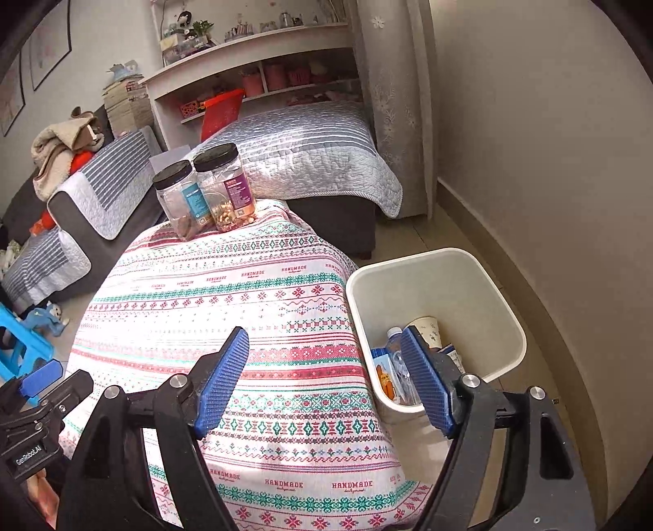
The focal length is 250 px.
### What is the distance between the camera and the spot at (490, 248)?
25.3 inches.

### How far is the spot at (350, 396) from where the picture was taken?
9.8 inches.

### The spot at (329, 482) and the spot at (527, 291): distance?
24.7 inches.

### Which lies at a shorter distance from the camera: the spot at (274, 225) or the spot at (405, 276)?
The spot at (405, 276).

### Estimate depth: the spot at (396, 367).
17.3 inches.

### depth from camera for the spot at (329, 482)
7.2 inches.

